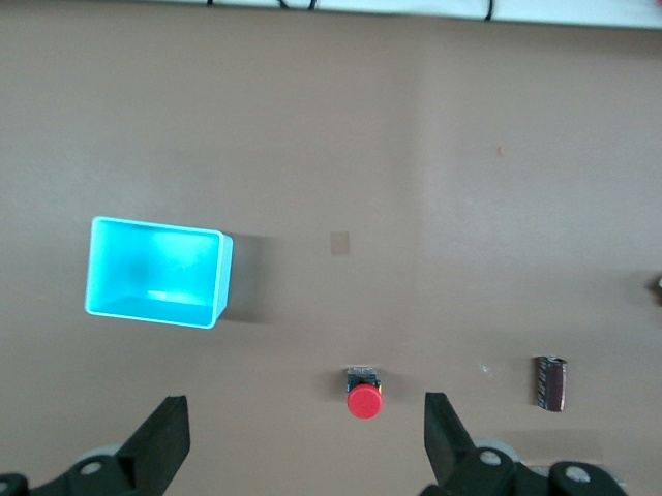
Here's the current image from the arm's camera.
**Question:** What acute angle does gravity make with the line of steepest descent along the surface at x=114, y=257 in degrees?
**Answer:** ~8°

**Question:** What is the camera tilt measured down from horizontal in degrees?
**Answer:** ~88°

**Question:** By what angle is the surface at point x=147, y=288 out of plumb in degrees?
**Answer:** ~86°

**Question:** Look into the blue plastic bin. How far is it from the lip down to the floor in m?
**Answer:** ~0.068 m

